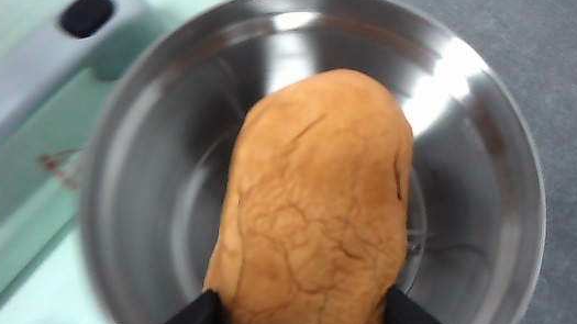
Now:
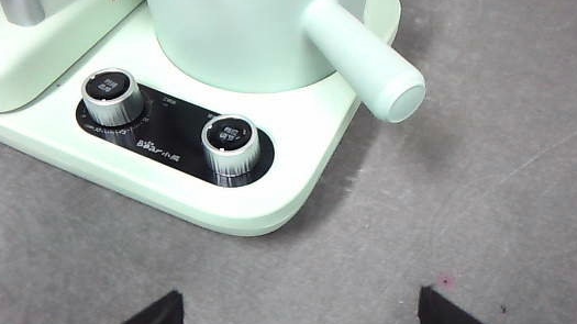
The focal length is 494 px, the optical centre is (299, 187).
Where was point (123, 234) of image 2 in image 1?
out of view
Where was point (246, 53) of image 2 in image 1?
out of view
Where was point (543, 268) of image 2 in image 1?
out of view
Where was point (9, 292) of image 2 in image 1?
out of view
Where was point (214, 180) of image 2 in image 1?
out of view
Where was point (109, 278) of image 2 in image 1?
out of view
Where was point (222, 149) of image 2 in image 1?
out of view
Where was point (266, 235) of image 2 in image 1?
out of view
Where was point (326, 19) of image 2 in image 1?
out of view
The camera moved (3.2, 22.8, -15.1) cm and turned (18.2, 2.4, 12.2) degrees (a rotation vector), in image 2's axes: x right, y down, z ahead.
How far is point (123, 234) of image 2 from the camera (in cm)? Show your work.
In image 1: out of view, so can't triangulate
Depth by eye ≈ 33.5 cm
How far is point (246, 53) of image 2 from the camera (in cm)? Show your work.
In image 1: out of view, so can't triangulate
Depth by eye ≈ 30.8 cm
